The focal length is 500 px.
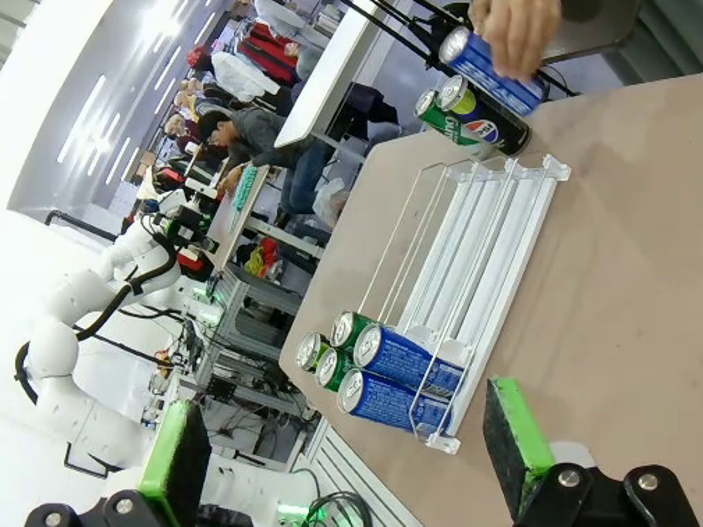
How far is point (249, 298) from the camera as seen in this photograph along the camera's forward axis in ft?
9.429

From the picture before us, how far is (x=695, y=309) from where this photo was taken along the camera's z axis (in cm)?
36.8

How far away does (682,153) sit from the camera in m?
0.435

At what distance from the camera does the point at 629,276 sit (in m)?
0.448

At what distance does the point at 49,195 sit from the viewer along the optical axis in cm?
381.5

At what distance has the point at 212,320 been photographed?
2529 millimetres

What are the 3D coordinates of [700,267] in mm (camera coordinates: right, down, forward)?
(310, 3, 378)

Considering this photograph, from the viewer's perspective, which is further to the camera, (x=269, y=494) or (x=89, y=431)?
(x=269, y=494)

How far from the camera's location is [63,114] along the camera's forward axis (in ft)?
11.292

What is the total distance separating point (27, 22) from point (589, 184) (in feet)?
13.174

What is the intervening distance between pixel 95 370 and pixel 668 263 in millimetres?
3130

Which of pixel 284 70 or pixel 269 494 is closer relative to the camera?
pixel 269 494

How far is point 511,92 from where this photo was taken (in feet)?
1.875

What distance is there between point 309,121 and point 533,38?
165.0cm

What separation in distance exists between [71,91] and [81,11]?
24.76 inches

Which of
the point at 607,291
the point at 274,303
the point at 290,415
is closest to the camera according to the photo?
the point at 607,291

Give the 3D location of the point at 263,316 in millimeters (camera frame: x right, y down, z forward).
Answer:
(-513, 308, 2933)

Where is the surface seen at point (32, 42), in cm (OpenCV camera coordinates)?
(-240.6, -166.0, 303.0)

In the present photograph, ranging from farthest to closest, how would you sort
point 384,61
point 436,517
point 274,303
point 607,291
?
point 384,61
point 274,303
point 436,517
point 607,291

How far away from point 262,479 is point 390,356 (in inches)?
25.19

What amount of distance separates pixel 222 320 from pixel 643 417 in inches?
90.16

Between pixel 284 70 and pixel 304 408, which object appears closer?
pixel 304 408

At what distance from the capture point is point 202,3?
4.093 m
